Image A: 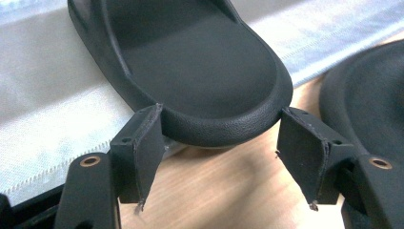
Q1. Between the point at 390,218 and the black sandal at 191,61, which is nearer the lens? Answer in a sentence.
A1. The nearer one is the point at 390,218.

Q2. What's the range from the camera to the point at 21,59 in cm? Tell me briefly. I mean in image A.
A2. Somewhere near 18.3 cm.

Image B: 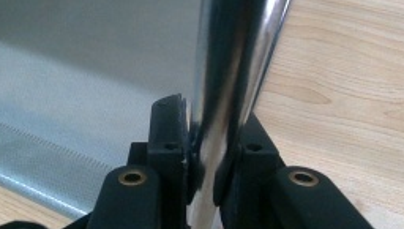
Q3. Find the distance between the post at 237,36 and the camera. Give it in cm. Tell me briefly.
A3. Roughly 5.2 cm from the viewpoint.

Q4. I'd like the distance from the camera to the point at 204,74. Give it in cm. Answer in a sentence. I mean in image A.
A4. It's roughly 12.3 cm from the lens.

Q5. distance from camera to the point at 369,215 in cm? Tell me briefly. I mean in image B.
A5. 16.5 cm.

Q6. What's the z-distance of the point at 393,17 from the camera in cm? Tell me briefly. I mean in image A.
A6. Depth: 18.0 cm.

